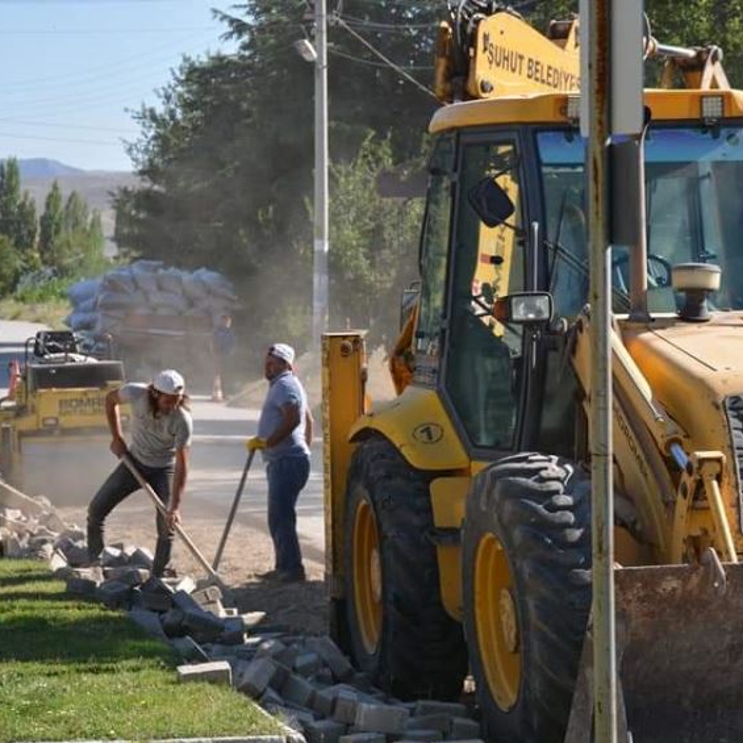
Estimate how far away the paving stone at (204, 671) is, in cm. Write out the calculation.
Opposite edges: (176, 673), (232, 673)
Actual size ≈ 26.2 cm
Apparent size = 232 − 176 = 56 px
Focal length ≈ 3770 px
Distance from the camera = focal length × actual size / apparent size = 3770 × 26.2 / 56 = 1763.8 cm
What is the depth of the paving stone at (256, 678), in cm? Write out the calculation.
Opposite edges: (268, 658), (246, 695)
Actual size ≈ 21.4 cm
Apparent size = √((268 − 246)² + (695 − 658)²) = 43 px
Distance from the camera = focal length × actual size / apparent size = 3770 × 21.4 / 43 = 1876.2 cm
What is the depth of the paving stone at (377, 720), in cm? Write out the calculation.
Opposite edges: (355, 714), (408, 719)
Actual size ≈ 24.3 cm
Apparent size = √((408 − 355)² + (719 − 714)²) = 53 px
Distance from the camera = focal length × actual size / apparent size = 3770 × 24.3 / 53 = 1728.5 cm
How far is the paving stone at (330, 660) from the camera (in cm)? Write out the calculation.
Opposite edges: (314, 637), (349, 681)
Actual size ≈ 31.1 cm
Apparent size = √((349 − 314)² + (681 − 637)²) = 56 px
Distance from the camera = focal length × actual size / apparent size = 3770 × 31.1 / 56 = 2093.7 cm
